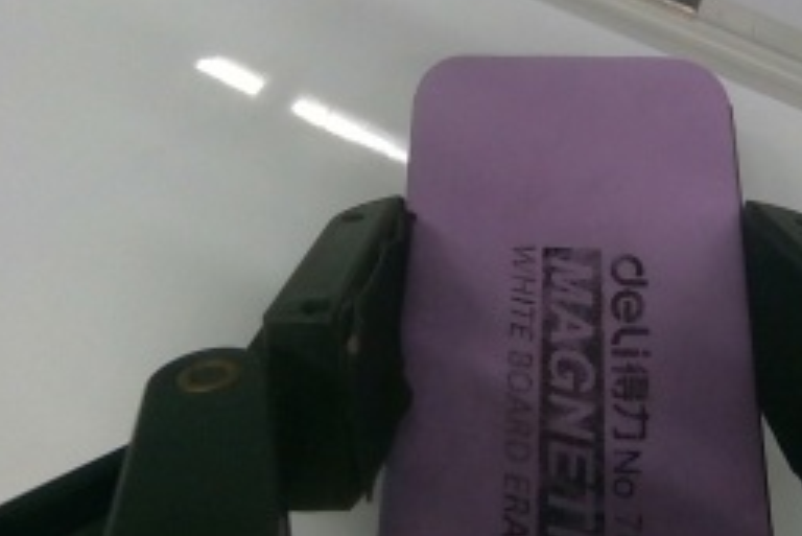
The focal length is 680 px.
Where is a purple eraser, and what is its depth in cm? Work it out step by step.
Pixel: (574, 484)
Endpoints: (405, 325), (747, 325)
Size in the image = 747 - 405 = 342 px
Real size ≈ 4.2 cm
Depth = focal length × real size / size in the image = 680 × 4.2 / 342 = 8.4 cm
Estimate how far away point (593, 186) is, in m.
0.089
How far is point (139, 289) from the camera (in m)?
0.123
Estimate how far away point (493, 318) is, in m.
0.085
